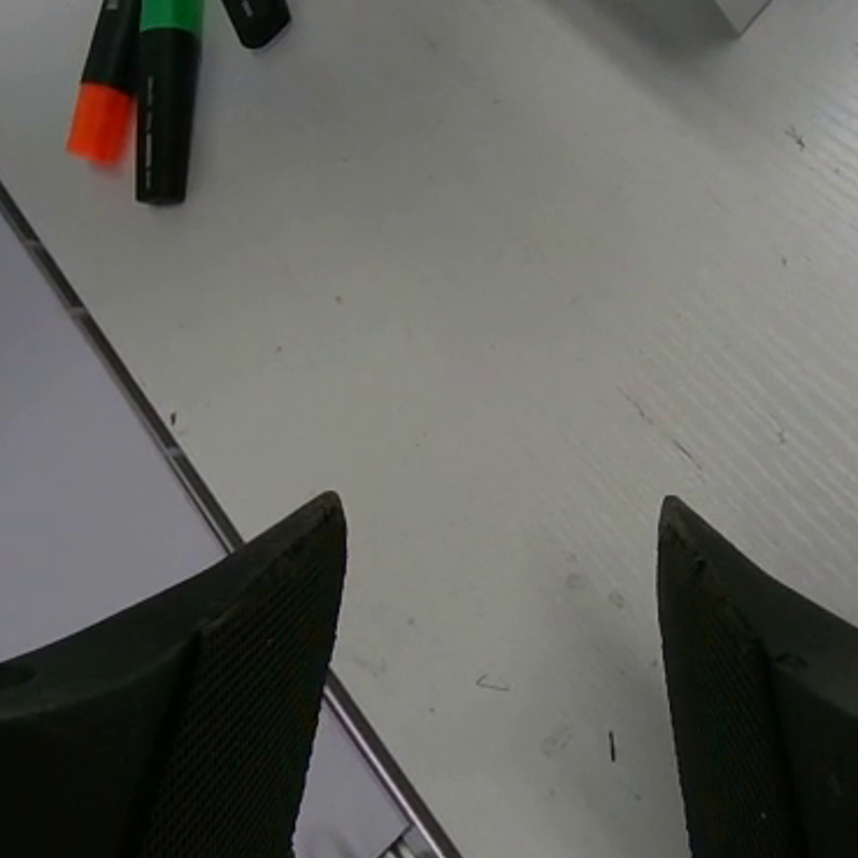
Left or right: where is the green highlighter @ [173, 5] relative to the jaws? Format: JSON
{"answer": "left"}

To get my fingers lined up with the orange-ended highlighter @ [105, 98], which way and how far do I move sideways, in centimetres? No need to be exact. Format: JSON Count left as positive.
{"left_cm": 19}

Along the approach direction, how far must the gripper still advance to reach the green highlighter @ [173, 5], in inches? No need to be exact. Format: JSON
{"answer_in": 12}

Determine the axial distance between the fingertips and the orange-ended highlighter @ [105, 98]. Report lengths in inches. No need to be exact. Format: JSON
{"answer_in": 11}

